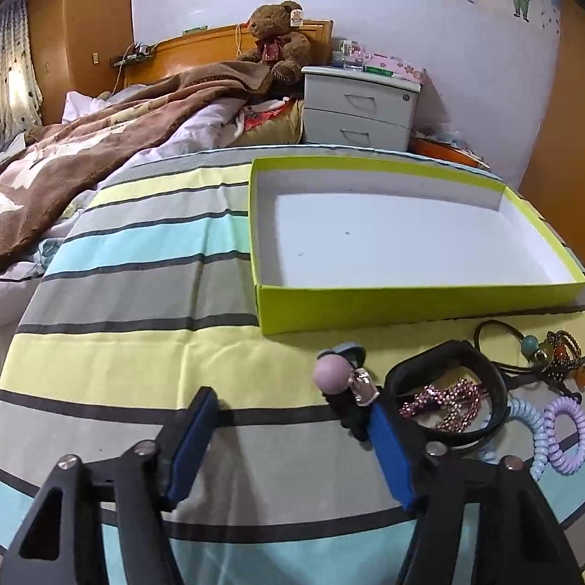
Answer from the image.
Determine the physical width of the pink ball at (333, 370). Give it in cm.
Around 1.4 cm.

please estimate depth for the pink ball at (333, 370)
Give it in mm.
Around 102 mm.

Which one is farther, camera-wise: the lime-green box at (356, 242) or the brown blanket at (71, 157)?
The brown blanket.

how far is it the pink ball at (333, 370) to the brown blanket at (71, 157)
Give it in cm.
Around 74.3 cm.

